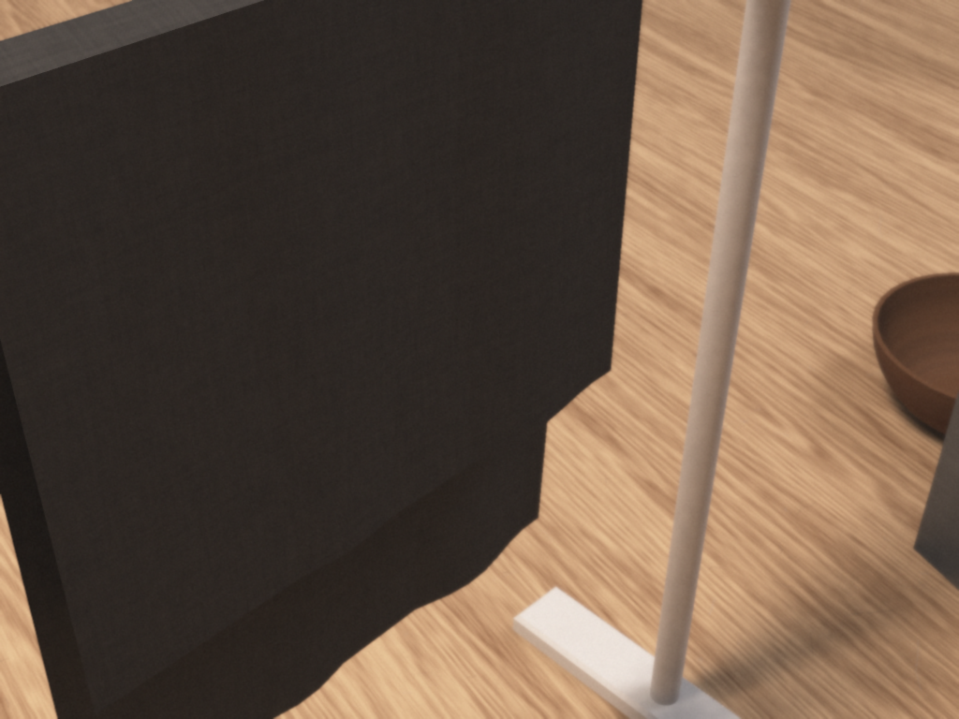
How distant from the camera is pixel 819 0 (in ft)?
4.278

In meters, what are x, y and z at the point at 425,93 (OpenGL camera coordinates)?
(-0.012, 0.061, -0.316)

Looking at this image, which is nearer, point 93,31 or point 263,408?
point 93,31

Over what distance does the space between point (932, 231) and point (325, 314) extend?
2.430ft

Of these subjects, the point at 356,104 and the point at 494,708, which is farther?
the point at 494,708

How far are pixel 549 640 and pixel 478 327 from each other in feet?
1.011

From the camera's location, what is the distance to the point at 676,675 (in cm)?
60.0

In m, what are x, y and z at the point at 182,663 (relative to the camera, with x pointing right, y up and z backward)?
(-0.081, -0.083, -0.375)

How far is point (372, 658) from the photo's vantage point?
64.5 cm

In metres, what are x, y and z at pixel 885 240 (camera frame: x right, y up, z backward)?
(0.283, 0.083, -0.956)

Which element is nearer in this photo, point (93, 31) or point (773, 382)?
point (93, 31)

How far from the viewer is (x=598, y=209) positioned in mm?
387

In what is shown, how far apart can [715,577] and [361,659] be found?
184 millimetres

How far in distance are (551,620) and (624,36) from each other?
35.7 cm

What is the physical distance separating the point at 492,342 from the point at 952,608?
15.78 inches

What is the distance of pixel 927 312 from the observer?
0.830m

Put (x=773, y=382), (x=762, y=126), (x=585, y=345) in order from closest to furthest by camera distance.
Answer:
1. (x=585, y=345)
2. (x=762, y=126)
3. (x=773, y=382)

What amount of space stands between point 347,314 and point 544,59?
8.1cm

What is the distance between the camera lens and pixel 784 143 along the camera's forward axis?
3.506 ft

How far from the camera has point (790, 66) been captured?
3.880 feet

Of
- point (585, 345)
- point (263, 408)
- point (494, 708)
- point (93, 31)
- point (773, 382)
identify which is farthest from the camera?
point (773, 382)

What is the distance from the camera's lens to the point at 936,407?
0.742m

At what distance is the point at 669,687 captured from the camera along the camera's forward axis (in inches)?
23.77
